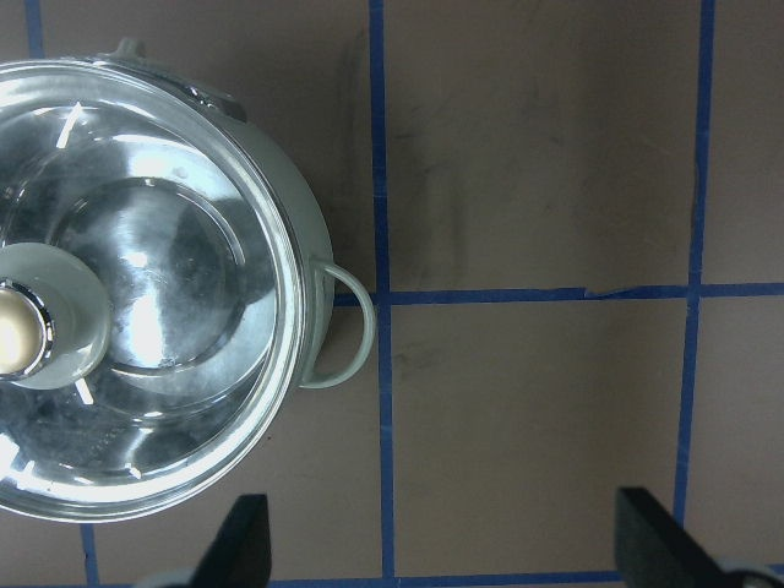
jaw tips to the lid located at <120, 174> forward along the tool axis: 194 mm
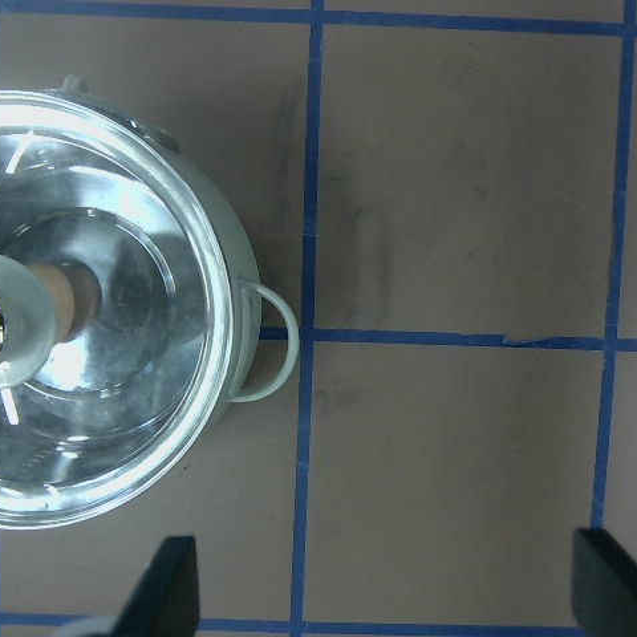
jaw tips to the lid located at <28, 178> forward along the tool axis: 241 mm
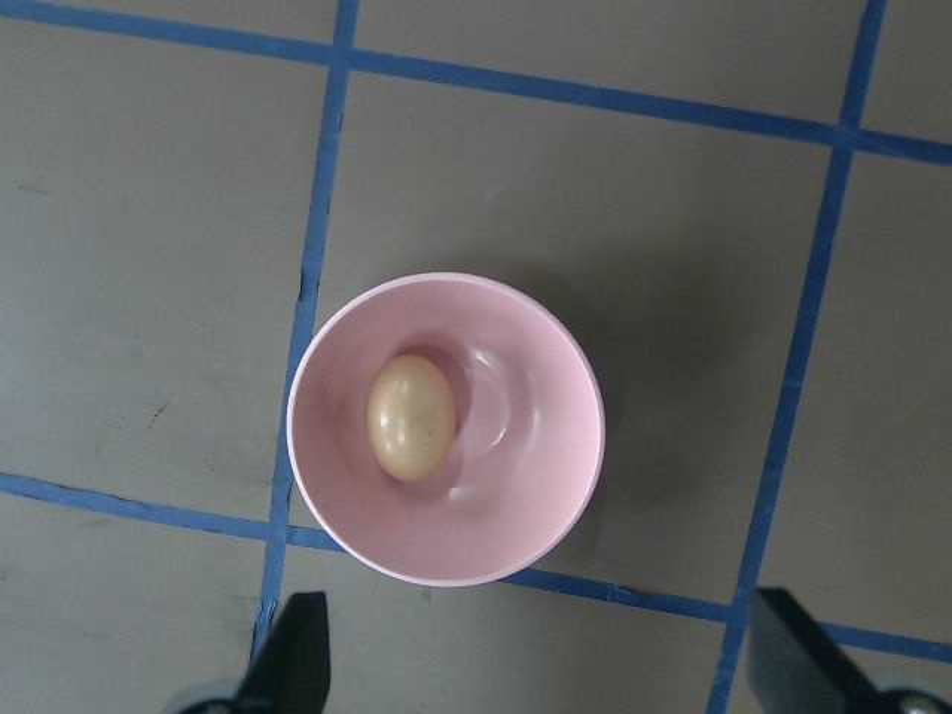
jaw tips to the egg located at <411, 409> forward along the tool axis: 154 mm
